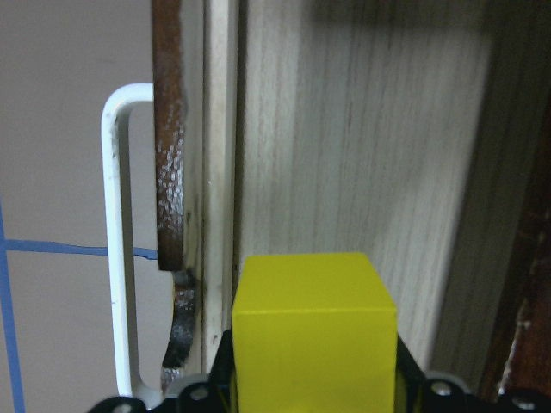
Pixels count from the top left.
Operator: hey which is further back, pixel x=92, y=366 or pixel x=352, y=291
Tell me briefly.
Robot: Out of pixel x=92, y=366 and pixel x=352, y=291, the one further from the camera is pixel x=92, y=366.
Operator: How far back from the lens is pixel x=260, y=124 in millimetres? Tell me briefly.
Robot: Pixel x=260, y=124 sits 197 mm from the camera.
Operator: What's the depth of pixel x=267, y=33 in this frame in millimetres? Tell me briefly.
Robot: The estimated depth of pixel x=267, y=33 from the camera is 186 mm.
Operator: Pixel x=473, y=186: less than 90 mm from camera?
Robot: No.
Operator: Tell me if pixel x=461, y=297 is farther away than pixel x=239, y=348.
Robot: Yes.
Operator: So how far is pixel x=92, y=366 from pixel x=267, y=33 in millimetres? Tell me briefly.
Robot: The actual distance between pixel x=92, y=366 and pixel x=267, y=33 is close to 343 mm.
Operator: Measure how far pixel x=473, y=186 and pixel x=260, y=124 are from each other. I need it in millimetres. Tell me briefly.
Robot: Pixel x=260, y=124 lies at a distance from pixel x=473, y=186 of about 114 mm.
